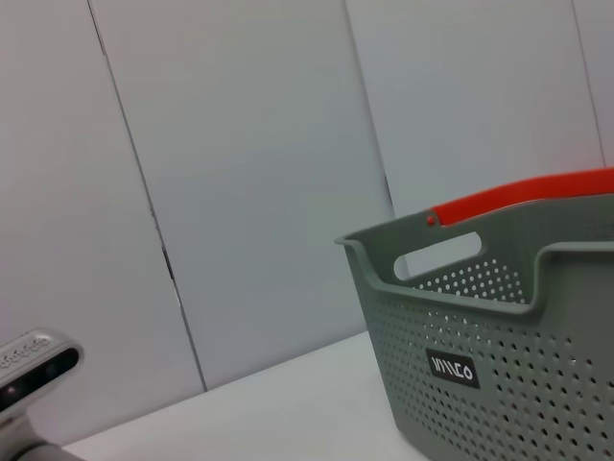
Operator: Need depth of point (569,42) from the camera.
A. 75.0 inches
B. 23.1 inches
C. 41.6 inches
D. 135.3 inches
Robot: B
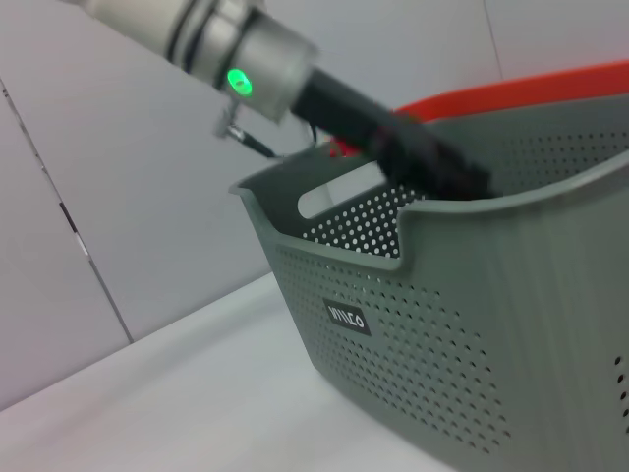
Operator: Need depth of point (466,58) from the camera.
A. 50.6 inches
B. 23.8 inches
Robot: B
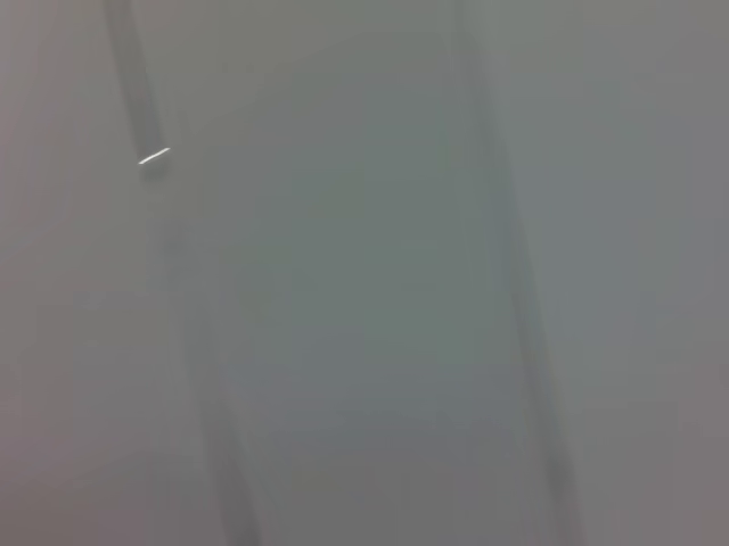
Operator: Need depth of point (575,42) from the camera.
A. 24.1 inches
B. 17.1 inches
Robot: A
